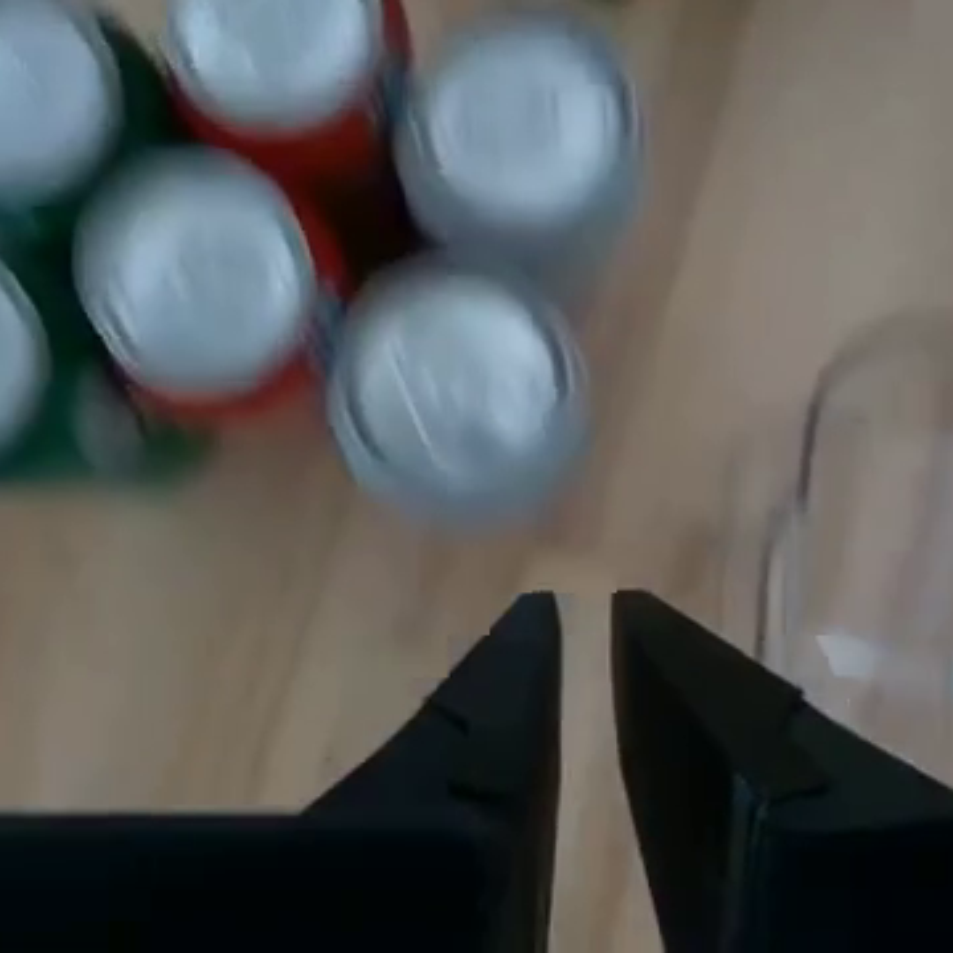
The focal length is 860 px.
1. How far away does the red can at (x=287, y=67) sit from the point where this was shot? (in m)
around 0.198 m
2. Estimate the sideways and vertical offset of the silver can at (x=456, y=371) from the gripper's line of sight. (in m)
0.019 m left, then 0.012 m up
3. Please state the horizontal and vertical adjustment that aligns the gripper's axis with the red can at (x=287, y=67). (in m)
0.059 m left, then 0.079 m up
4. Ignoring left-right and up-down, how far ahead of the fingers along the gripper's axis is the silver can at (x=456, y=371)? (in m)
around 0.098 m
